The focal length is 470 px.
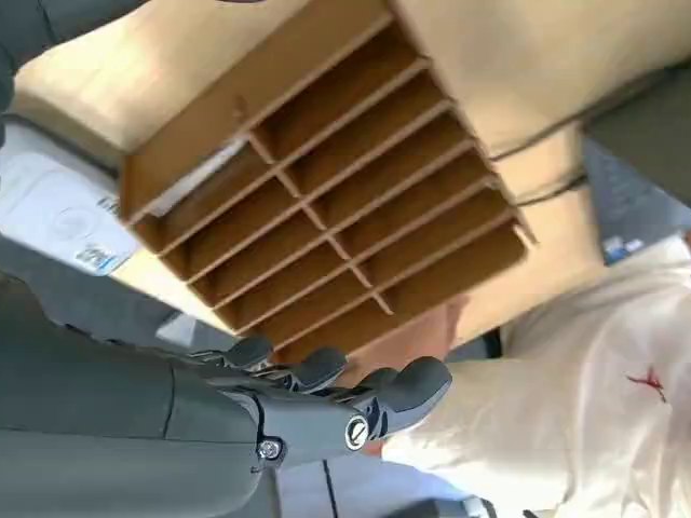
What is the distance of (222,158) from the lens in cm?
32.5

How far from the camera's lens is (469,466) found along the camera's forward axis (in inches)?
24.43

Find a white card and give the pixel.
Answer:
(186,186)

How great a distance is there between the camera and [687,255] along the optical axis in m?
0.720

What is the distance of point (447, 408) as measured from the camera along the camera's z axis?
64.9 centimetres
